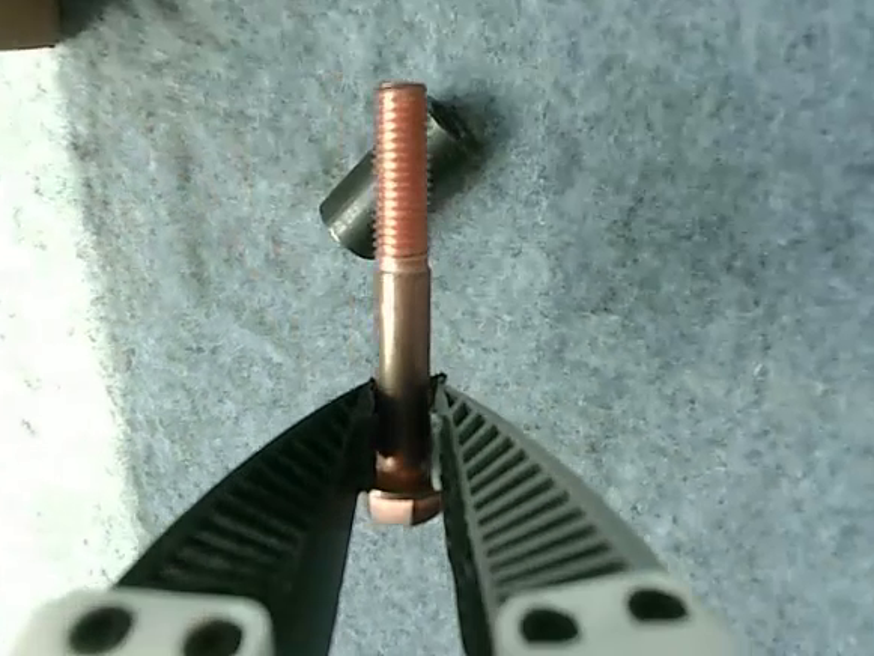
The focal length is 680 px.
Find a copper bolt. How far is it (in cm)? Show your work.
Pixel: (405, 498)
Opposite edges: (404, 83), (404, 522)
Apparent size = 522 − 83 = 439 px
Actual size ≈ 7.8 cm
Depth = focal length × actual size ÷ apparent size = 680 × 7.8 ÷ 439 = 12.1 cm
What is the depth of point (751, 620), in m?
0.183
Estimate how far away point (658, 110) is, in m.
0.142
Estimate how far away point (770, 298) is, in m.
0.151
